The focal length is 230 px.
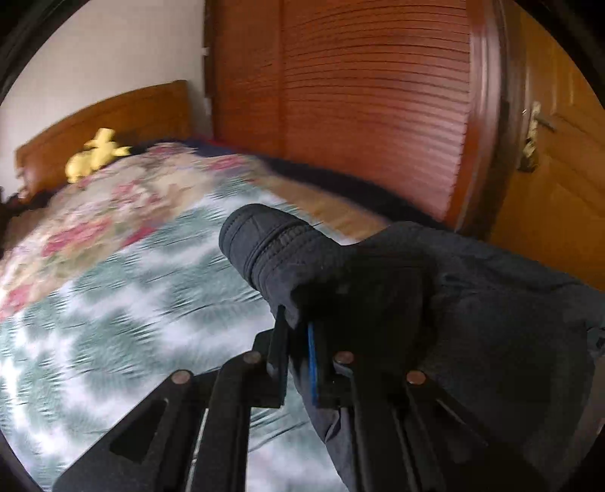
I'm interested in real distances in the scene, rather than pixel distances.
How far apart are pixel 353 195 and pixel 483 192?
30.5 cm

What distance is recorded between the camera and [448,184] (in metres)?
0.44

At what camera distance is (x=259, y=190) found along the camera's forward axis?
490 mm

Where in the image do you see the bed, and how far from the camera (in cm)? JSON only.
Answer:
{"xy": [114, 303], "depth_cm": 29.9}

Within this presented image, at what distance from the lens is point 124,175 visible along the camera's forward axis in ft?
2.90

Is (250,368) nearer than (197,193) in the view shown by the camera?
Yes

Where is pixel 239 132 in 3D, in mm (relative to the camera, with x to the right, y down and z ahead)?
(-321, -629, 1081)

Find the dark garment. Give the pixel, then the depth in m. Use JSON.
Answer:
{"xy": [473, 322], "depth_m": 0.171}

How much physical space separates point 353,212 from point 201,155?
2.691ft

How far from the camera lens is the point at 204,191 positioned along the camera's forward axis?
53.7 centimetres

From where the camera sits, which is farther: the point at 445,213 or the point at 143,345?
the point at 445,213

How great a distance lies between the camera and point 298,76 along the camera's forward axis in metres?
0.63

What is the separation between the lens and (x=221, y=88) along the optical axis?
1.06 m

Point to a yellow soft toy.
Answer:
(95, 155)

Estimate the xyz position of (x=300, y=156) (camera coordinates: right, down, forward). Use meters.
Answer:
(0.003, -0.349, 0.801)

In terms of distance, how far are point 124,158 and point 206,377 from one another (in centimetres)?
147.4

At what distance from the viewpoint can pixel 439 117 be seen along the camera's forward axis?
15.05 inches

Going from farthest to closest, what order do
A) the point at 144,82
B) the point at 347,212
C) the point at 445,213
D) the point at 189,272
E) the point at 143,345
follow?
the point at 144,82
the point at 445,213
the point at 347,212
the point at 189,272
the point at 143,345

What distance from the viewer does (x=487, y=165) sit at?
1.129 ft

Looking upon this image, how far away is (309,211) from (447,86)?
1.380 feet
